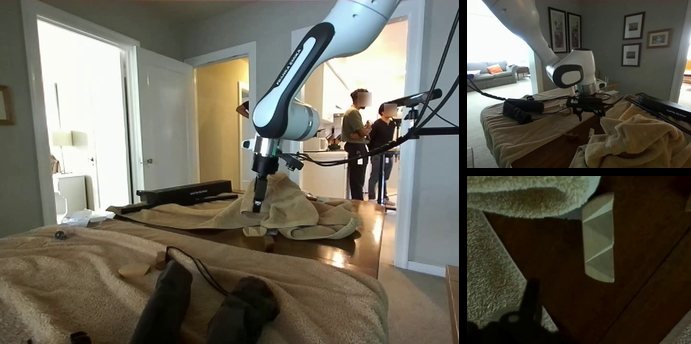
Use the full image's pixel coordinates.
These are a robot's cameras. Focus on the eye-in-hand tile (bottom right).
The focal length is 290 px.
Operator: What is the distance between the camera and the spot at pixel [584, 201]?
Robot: Roughly 19.0 cm
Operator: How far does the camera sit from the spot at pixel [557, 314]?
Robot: Roughly 29.0 cm
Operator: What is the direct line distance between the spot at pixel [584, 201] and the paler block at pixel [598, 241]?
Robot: Roughly 4.0 cm
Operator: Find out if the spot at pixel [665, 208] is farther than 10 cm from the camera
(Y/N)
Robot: Y
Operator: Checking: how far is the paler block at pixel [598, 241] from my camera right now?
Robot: Roughly 21.9 cm
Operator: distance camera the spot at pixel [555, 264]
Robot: Roughly 25.8 cm
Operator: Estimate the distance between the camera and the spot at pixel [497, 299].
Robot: Roughly 26.3 cm
